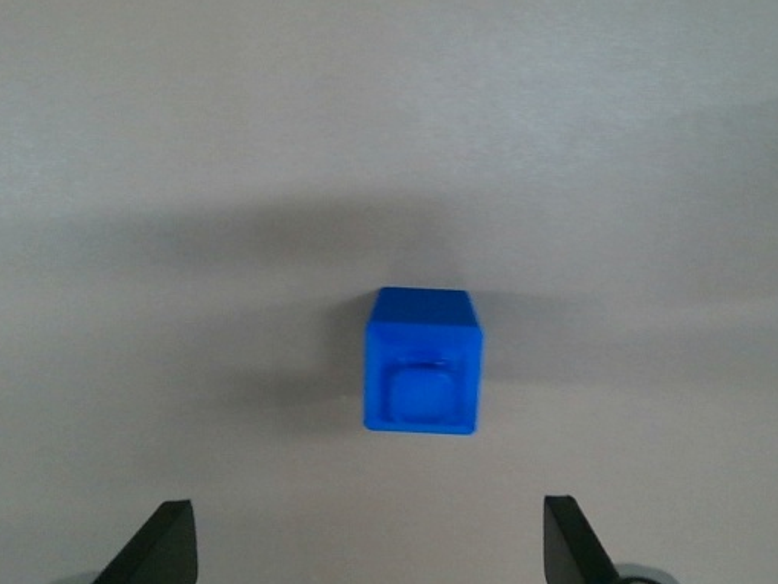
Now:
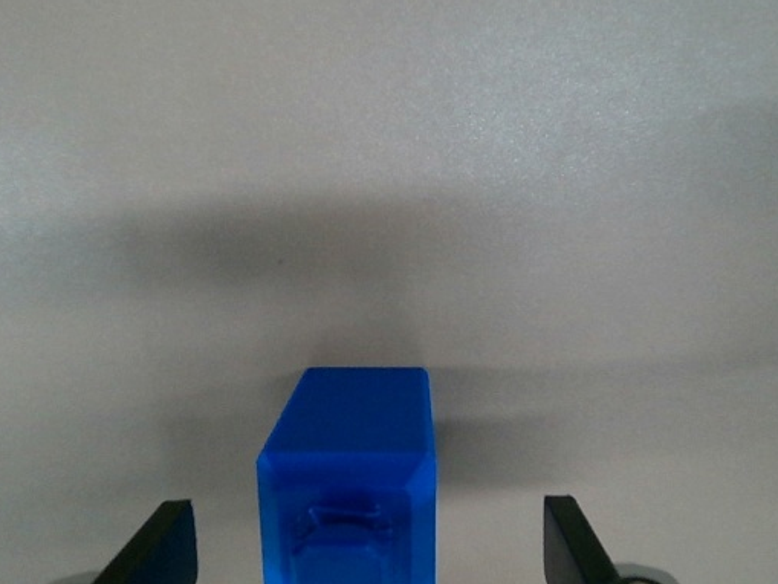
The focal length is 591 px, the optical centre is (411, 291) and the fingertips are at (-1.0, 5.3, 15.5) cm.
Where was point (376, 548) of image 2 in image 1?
[448, 375]
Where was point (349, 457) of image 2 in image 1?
[425, 328]
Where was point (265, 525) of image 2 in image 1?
[369, 368]
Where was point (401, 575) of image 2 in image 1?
[456, 407]
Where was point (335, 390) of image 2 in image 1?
[408, 295]
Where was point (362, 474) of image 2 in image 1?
[435, 338]
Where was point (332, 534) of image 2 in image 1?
[416, 371]
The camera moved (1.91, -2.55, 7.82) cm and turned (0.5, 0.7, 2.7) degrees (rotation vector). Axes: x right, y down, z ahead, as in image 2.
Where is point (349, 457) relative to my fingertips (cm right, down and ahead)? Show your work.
In image 1: (425, 328)
Lens distortion: small
Corrected for the turn = (425, 328) rotated by (-0.5, -0.7, -2.7) degrees = (420, 333)
Shift in y = 333 − 457 = -124 px
Pixels from centre = 333 − 291 = 42 px
Depth = (focal length × move down − pixels from centre × move ahead) ÷ shift = (591 × (-2.55) − 42 × 7.82) ÷ (-124) = (-1507.05 − 328.44) ÷ (-124) = -1835.49 ÷ (-124) = 14.8 cm
Right of the camera = (x − centre x) × depth ÷ focal length = (349 − 411) × 14.8 ÷ 591 = -1.6 cm
Down from the camera = (y − centre y) × depth ÷ focal length = (457 − 291) × 14.8 ÷ 591 = 4.2 cm
From the fingertips = (right, down, depth) − fingertips = (-1.6, 4.2, 14.8) − (-1.0, 5.3, 15.5) = (-0.6, -1.1, -0.7) cm
Between the fingers? maybe
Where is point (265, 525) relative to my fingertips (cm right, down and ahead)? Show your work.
In image 1: (369, 368)
Lens distortion: small
Corrected for the turn = (369, 368) rotated by (-0.5, -0.7, -2.7) degrees = (365, 375)
Shift in y = 375 − 525 = -150 px
Pixels from centre = 375 − 291 = 84 px
Depth = (focal length × move down − pixels from centre × move ahead) ÷ shift = (591 × (-2.55) − 84 × 7.82) ÷ (-150) = (-1507.05 − 656.88) ÷ (-150) = -2163.93 ÷ (-150) = 14.4 cm
Right of the camera = (x − centre x) × depth ÷ focal length = (265 − 411) × 14.4 ÷ 591 = -3.6 cm
Down from the camera = (y − centre y) × depth ÷ focal length = (525 − 291) × 14.4 ÷ 591 = 5.7 cm
From the fingertips = (right, down, depth) − fingertips = (-3.6, 5.7, 14.4) − (-1.0, 5.3, 15.5) = (-2.6, 0.4, -1.1) cm
Between the fingers? maybe
